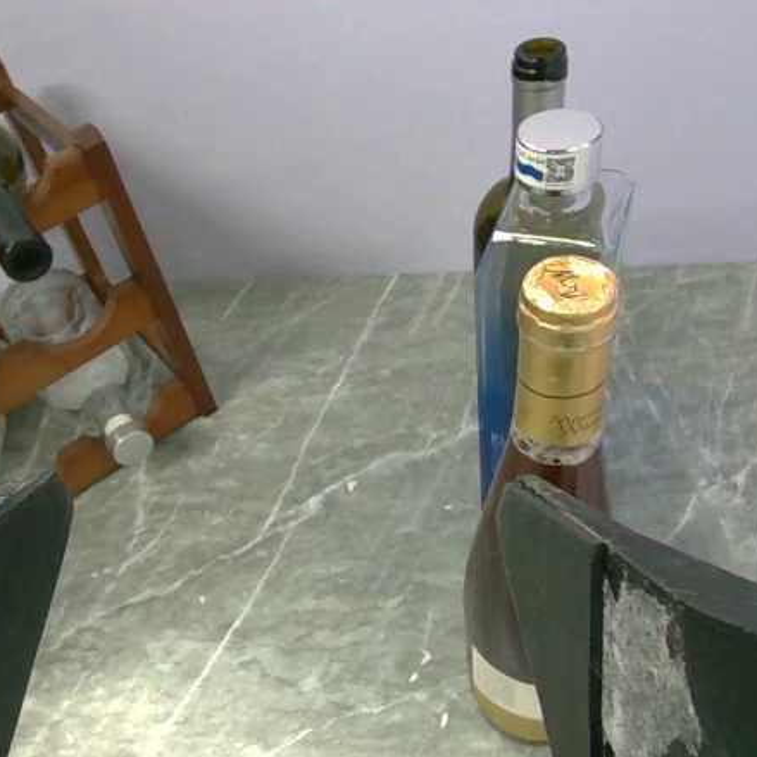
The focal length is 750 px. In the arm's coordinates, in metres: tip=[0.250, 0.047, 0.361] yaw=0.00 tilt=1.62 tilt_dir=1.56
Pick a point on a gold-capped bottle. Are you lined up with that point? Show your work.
Gold-capped bottle: pixel (563, 369)
Going straight down, the gripper lands: below the image
Error right in the image ≈ 0.076 m
Error up in the image ≈ 0.077 m
Image right, in the arm's axes = (cos(yaw), sin(yaw)) = (cos(0.00), sin(0.00)) = (1.000, 0.000)
Image up, in the arm's axes = (-sin(yaw), cos(yaw)) = (0.000, 1.000)
Move = error right × image right + error up × image up = 0.076 × (1.000, 0.000) + 0.077 × (0.000, 1.000) = (0.076, 0.077) m
Target = tip + move = (0.250, 0.047) + (0.076, 0.077) = (0.326, 0.124) m
Length of the move = √(0.076² + 0.077²) = 0.108 m
Lined up (within 0.02 m)? 0.108 ≥ 0.02, so no
